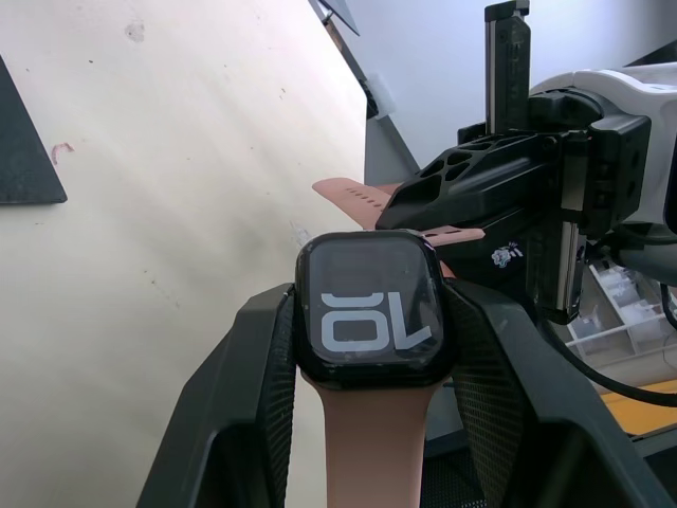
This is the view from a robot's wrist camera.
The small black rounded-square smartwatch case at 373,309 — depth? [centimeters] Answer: 8.8 centimeters
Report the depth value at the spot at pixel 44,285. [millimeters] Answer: 109 millimeters
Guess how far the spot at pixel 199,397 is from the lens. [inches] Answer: 2.4 inches
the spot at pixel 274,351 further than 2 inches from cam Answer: yes
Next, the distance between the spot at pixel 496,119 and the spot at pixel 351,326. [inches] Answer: 3.7 inches
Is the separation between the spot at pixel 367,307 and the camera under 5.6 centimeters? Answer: no
